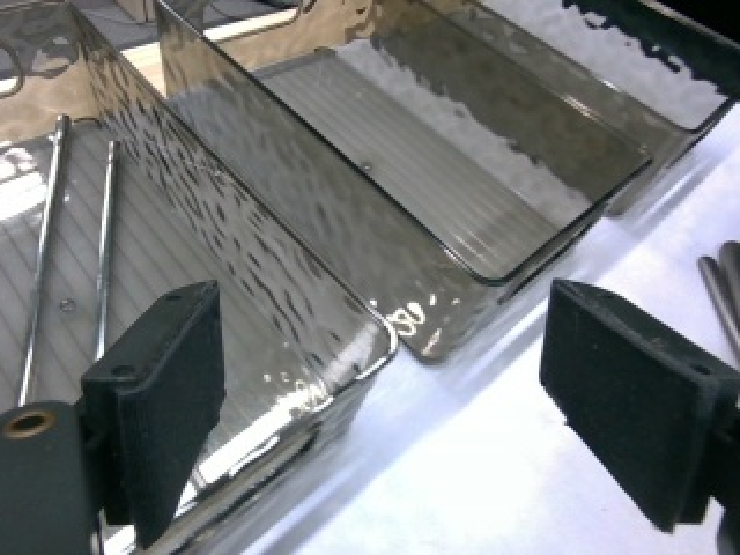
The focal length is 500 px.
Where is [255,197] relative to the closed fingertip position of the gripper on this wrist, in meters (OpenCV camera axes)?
(-0.051, -0.039, 0.088)

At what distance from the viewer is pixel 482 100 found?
0.335m

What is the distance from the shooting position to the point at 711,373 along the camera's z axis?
0.069 meters

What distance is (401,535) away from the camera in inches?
8.16

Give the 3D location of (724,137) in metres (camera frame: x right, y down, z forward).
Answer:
(0.313, -0.124, 0.457)

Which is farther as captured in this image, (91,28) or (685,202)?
(685,202)

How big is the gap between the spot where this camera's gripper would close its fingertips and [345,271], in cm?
15.5

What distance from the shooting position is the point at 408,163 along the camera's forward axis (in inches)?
13.66

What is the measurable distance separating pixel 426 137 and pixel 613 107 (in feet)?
0.398

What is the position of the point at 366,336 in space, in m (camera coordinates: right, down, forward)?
(-0.002, 0.022, 0.186)

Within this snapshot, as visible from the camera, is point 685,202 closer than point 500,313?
No

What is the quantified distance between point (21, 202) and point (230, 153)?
11.7cm

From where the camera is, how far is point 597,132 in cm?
29.1

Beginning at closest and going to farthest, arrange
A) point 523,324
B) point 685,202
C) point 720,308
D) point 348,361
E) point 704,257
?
point 348,361 → point 523,324 → point 720,308 → point 704,257 → point 685,202

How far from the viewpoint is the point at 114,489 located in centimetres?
6.6

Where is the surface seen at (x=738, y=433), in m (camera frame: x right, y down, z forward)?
(0.049, 0.021, 0.068)

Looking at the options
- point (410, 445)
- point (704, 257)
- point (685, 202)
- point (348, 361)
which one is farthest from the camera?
point (685, 202)

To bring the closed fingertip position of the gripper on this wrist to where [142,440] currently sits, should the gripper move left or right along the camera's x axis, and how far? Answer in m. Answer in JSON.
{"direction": "left", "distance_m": 0.035}

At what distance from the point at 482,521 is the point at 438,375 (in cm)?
6.9

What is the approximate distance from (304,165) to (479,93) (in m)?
0.150

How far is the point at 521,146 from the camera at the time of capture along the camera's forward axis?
331mm

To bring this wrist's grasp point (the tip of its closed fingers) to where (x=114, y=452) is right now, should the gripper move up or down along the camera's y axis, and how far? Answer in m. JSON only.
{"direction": "down", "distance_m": 0.017}

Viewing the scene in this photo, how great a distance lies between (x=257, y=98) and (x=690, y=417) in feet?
0.764

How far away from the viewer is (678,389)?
0.228ft

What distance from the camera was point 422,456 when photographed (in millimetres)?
229

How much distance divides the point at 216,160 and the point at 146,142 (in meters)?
0.079
